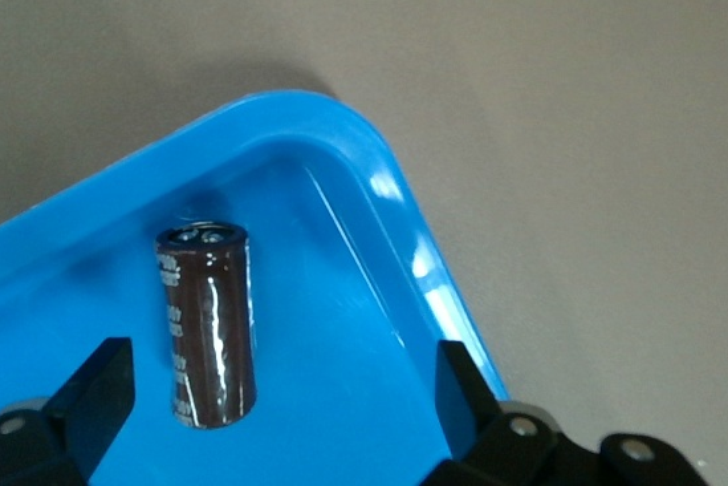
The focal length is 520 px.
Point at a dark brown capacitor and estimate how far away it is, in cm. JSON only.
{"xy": [202, 256], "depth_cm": 15.3}
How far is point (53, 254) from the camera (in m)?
0.15
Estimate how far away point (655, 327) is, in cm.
21.2
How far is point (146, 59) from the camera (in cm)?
16.8
